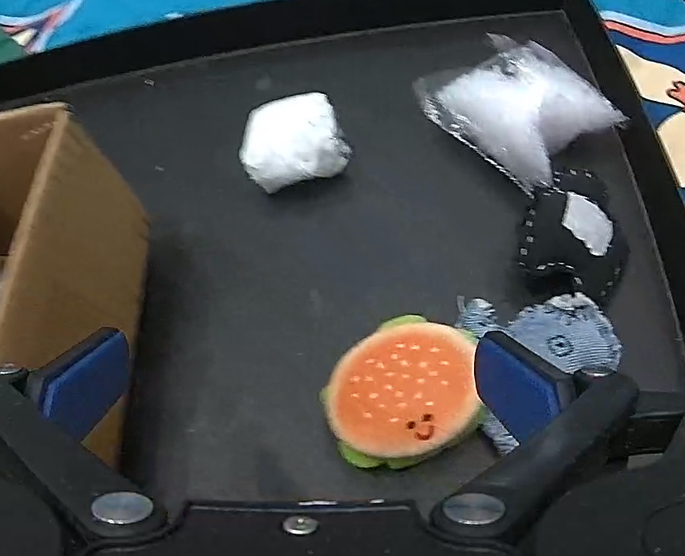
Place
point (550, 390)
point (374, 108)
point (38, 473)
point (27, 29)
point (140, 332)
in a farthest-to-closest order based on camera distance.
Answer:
point (27, 29)
point (374, 108)
point (140, 332)
point (550, 390)
point (38, 473)

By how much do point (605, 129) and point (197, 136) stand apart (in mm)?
215

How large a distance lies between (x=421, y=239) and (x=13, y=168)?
0.586ft

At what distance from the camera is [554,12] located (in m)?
0.315

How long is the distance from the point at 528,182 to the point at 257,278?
4.97 inches

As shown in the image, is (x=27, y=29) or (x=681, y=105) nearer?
(x=681, y=105)

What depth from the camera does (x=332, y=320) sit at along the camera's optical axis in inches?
9.88

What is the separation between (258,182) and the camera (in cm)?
27.1

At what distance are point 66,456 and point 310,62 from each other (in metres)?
0.295

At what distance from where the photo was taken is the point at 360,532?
0.059m

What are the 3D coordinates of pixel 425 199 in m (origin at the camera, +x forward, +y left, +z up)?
(0.272, -0.038, 0.036)

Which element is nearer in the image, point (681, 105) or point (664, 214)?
point (664, 214)

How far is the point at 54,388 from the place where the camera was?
95 millimetres

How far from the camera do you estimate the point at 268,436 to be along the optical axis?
0.754 ft

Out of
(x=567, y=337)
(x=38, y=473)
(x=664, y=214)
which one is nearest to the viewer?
(x=38, y=473)

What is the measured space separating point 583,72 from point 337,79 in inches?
5.39

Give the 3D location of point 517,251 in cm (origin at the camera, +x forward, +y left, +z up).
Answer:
(23.0, -6.9, 0.9)

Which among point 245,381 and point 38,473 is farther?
point 245,381

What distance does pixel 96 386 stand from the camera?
0.358ft

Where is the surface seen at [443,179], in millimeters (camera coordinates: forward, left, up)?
(275, -47, 46)

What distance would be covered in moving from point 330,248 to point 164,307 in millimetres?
80

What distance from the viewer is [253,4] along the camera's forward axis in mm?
311

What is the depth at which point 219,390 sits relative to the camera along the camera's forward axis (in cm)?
24.2
